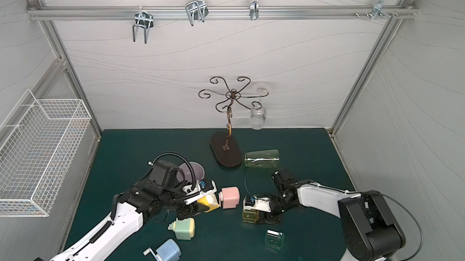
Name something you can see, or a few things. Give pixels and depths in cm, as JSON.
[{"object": "green clear tray", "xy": [274, 239], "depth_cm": 89.1}, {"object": "pink pencil sharpener", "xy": [230, 197], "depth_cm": 91.4}, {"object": "metal double hook", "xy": [144, 19], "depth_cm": 80.1}, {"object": "copper wine glass stand", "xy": [226, 150], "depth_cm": 114.8}, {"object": "clear hanging wine glass", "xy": [256, 114], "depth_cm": 99.8}, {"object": "purple bowl", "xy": [183, 170], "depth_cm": 101.4}]
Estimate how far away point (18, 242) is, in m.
0.724
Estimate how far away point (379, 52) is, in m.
0.935
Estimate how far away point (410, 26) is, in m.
0.823
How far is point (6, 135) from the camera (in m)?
0.666
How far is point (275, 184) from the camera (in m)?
0.835
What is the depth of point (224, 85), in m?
0.963
